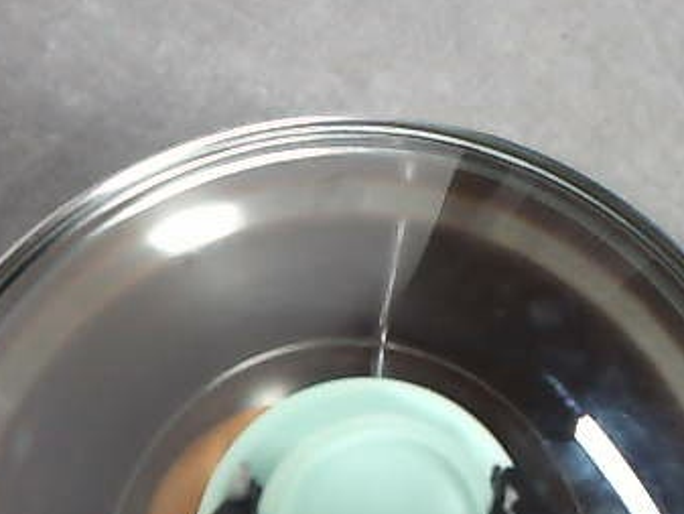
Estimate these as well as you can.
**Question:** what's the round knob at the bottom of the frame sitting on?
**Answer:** The knob is on top of a clear glass lid.

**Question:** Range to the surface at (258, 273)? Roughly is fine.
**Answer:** Around 18 centimetres

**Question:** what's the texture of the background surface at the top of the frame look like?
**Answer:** It looks faintly mottled, with soft cloudy patches.

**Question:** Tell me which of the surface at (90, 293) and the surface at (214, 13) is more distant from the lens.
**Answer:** The surface at (214, 13)

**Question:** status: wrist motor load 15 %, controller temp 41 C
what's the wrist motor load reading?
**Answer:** 15 %

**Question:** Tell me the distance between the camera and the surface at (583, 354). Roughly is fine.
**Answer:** Around 17 centimetres

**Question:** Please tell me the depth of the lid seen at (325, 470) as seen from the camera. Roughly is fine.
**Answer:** Around 11 centimetres

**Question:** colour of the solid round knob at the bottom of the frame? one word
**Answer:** Mint

